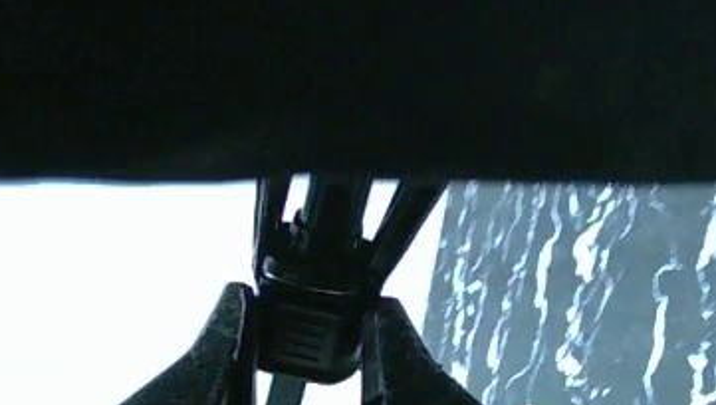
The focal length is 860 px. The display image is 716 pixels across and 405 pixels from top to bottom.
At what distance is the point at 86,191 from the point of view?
31.83 inches

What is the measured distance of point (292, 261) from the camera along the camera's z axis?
0.432 feet

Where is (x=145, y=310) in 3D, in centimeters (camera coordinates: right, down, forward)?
(-20.0, 10.2, 81.0)

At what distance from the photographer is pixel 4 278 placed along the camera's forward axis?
30.35 inches

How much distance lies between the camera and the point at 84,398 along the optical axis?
778 mm

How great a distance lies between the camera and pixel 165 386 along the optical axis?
0.100 meters

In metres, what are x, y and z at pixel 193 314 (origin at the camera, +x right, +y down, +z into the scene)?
(-0.158, 0.107, 0.825)

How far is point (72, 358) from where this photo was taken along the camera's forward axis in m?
0.779

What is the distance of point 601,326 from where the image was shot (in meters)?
0.574

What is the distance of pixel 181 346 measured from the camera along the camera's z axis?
0.815 metres

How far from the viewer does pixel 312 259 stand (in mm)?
131
